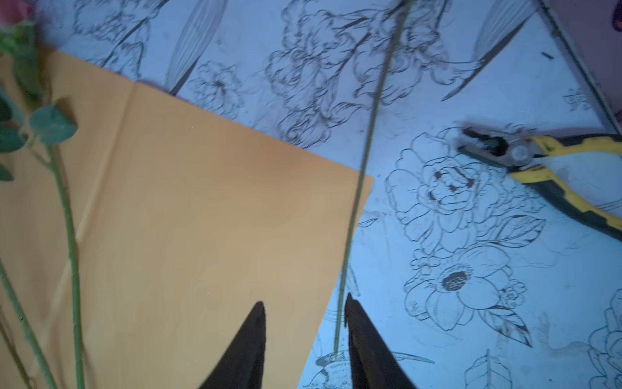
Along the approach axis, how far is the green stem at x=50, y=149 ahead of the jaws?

180 millimeters.

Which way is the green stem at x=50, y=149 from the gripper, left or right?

Left.

